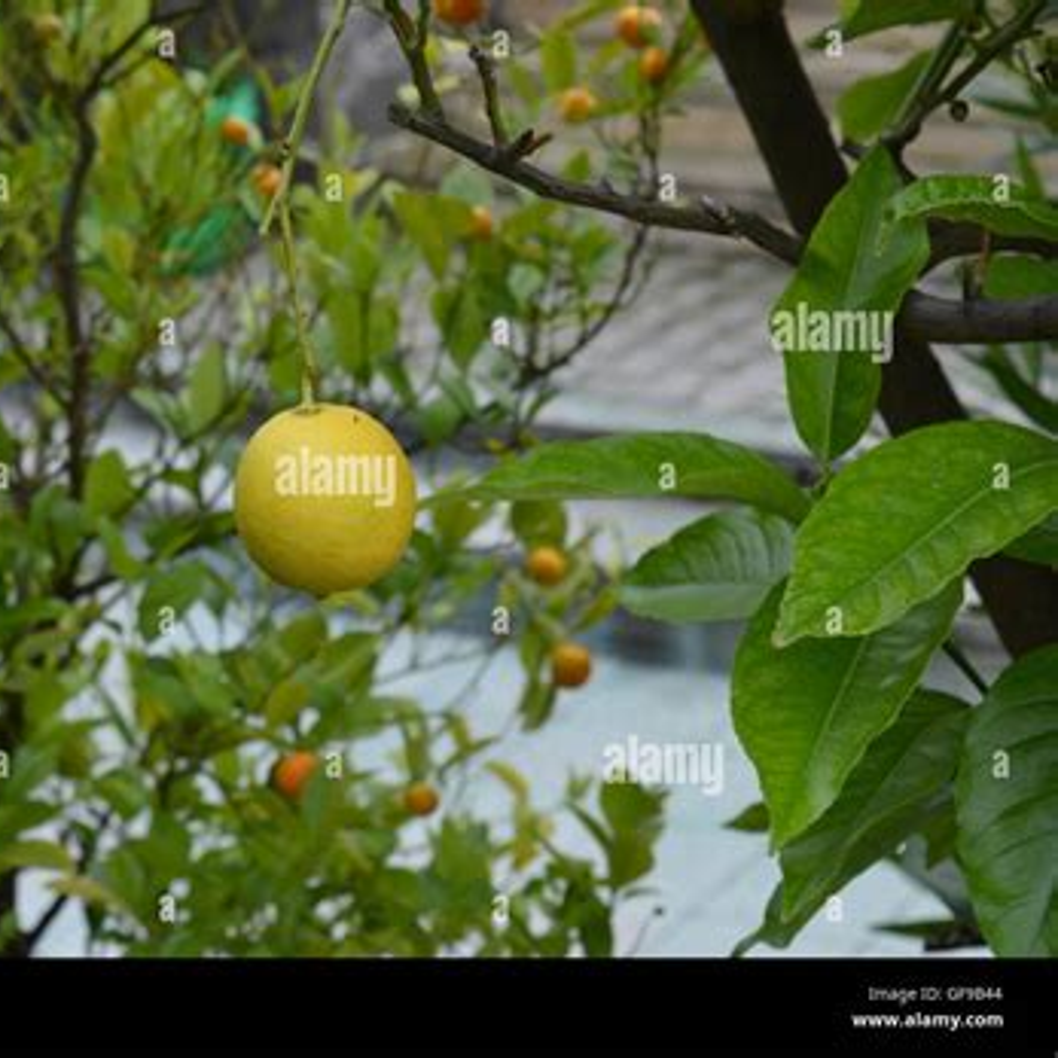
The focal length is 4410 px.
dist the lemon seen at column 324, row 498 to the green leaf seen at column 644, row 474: 0.26 m
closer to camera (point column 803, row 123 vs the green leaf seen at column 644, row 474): the green leaf seen at column 644, row 474
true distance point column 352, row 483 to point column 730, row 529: 0.42 m
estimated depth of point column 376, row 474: 1.44 m
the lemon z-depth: 1.42 m
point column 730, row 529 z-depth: 1.82 m
